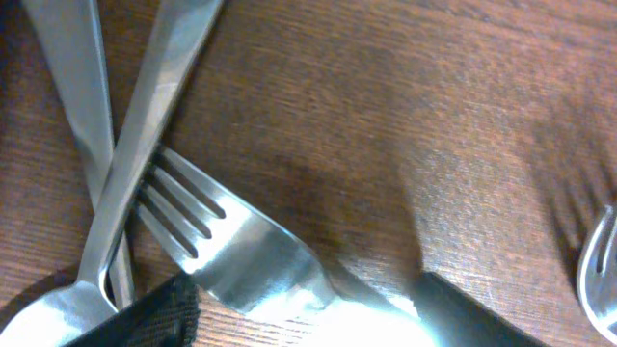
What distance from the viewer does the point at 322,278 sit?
0.295ft

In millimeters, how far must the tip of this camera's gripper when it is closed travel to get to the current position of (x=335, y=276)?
10

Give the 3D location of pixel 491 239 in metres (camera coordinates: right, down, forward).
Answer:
(0.058, 0.021, 0.097)

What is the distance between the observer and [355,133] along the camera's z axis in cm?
9.1

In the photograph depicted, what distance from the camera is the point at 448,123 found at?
0.092 meters

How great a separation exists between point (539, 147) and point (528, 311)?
2.10 inches

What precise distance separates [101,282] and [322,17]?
100 mm

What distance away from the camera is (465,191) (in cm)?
9.5

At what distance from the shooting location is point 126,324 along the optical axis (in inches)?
2.44

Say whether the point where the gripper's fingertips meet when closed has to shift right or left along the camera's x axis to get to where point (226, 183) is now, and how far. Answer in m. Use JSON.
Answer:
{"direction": "left", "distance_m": 0.023}

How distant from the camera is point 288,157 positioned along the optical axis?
92 millimetres

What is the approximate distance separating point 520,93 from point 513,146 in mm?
16

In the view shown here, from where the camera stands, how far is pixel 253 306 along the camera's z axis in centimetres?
8.3

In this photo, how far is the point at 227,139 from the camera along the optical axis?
0.298ft

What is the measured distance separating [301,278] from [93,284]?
0.062 metres

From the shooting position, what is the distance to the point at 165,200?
0.089 metres

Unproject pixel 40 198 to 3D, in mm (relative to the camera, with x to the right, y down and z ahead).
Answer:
(-79, 8, 92)

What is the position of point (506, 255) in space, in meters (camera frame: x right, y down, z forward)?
(0.063, 0.026, 0.098)

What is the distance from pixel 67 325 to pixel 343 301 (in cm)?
8.4

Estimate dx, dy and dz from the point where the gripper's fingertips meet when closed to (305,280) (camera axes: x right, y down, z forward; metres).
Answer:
(0.000, -0.005, -0.010)

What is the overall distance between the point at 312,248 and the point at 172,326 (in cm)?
4.3
